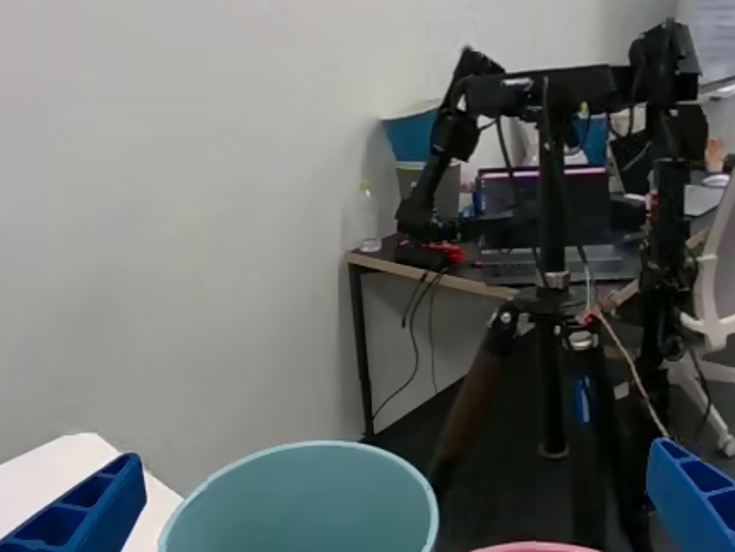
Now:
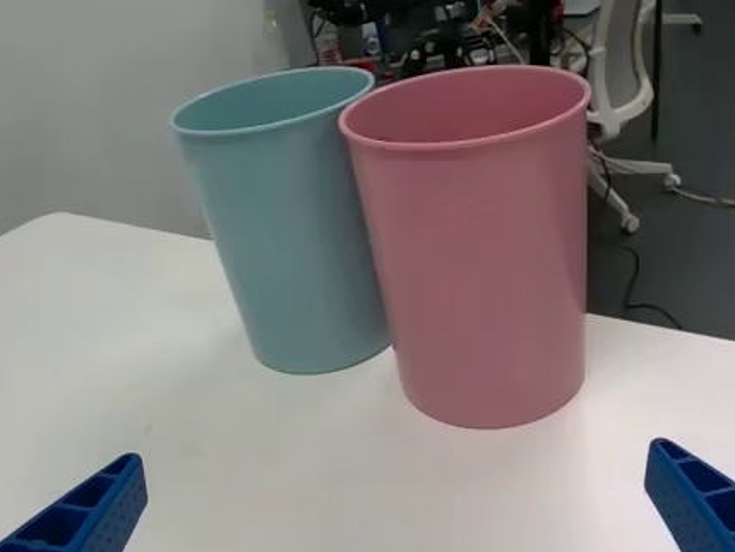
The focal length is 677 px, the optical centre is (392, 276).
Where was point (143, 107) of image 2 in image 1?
[219, 272]
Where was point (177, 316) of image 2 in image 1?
out of view
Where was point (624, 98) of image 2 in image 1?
[733, 307]
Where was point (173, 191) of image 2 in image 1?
[236, 357]
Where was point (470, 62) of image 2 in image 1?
[569, 344]
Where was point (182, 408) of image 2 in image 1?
out of view
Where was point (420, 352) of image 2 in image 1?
out of view
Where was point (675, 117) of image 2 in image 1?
out of view
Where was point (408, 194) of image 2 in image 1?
out of view
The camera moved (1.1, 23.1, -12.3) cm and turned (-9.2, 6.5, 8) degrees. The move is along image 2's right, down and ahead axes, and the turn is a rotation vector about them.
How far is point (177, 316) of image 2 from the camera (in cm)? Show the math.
Match in image 1: out of view, so can't triangulate
Depth ≈ 69.8 cm
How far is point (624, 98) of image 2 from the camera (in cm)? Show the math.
Match in image 1: (733, 307)
Lens distortion: small
Corrected for the turn = (733, 307) rotated by (9.2, -6.5, -8) degrees = (638, 158)
Disparity in y = 158 - 98 = 60 px
Pixels from centre = 158 - 276 = -118 px
Depth = (focal length × move down - pixels from centre × move ahead) / disparity = (677 × 23.1 - (-118) × (-12.3)) / 60 = (15638.7 - 1451.4) / 60 = 14187.3 / 60 = 236.5 cm
